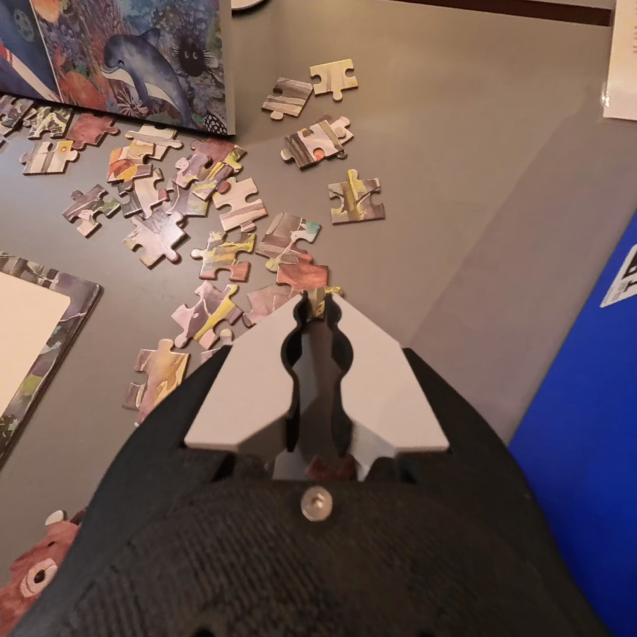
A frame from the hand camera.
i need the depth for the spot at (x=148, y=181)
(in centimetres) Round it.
20
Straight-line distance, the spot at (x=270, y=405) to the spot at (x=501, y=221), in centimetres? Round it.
18
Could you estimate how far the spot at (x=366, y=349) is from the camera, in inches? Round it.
4
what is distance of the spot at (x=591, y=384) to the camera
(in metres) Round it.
0.10
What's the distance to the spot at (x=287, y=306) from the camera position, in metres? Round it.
0.12
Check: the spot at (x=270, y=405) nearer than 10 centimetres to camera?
Yes.
